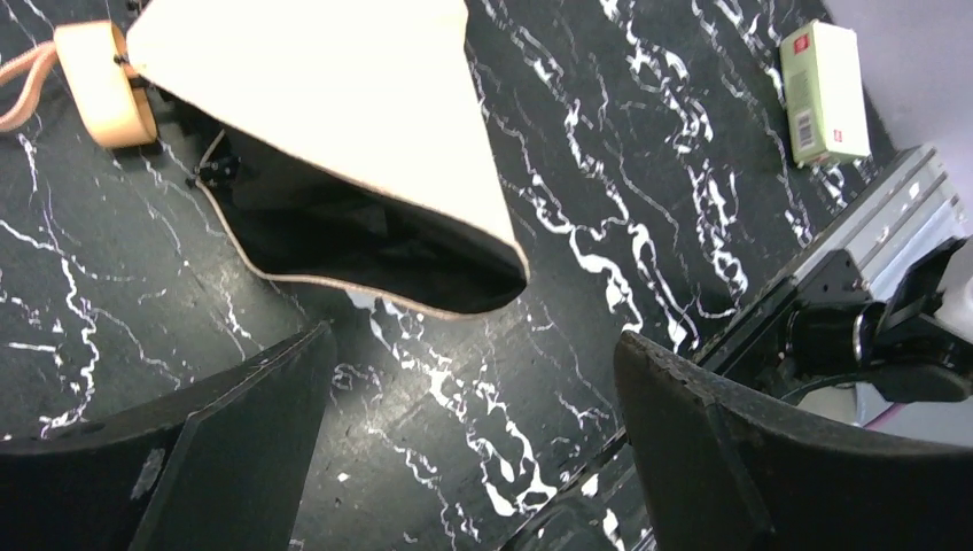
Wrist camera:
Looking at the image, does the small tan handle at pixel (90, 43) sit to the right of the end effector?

no

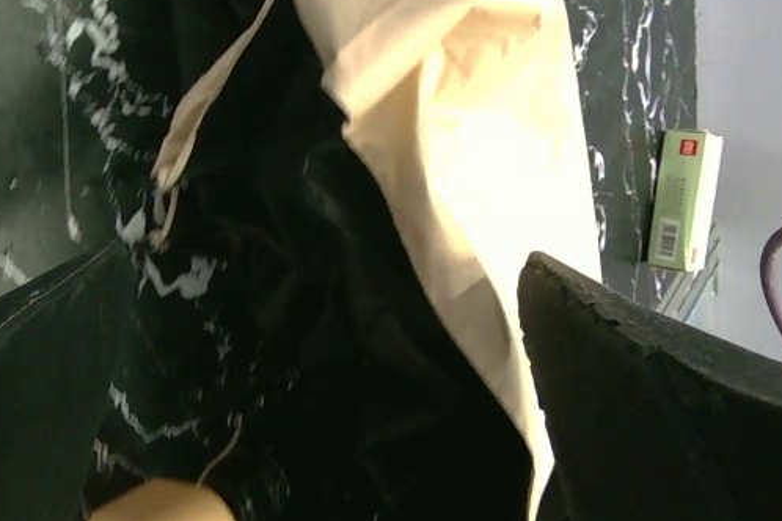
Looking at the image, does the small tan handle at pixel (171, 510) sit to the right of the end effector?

no

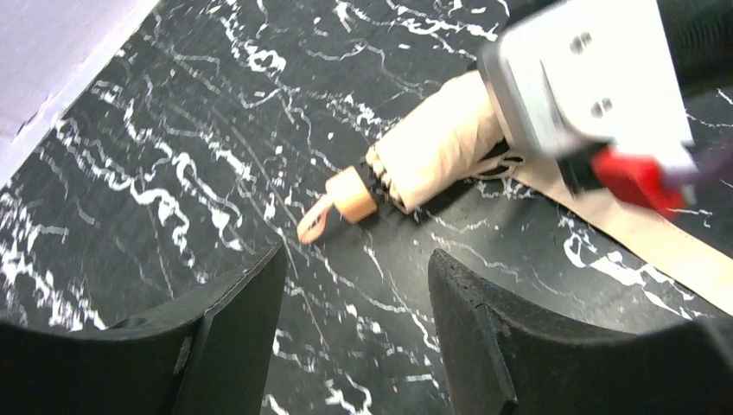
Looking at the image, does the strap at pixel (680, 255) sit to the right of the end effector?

yes

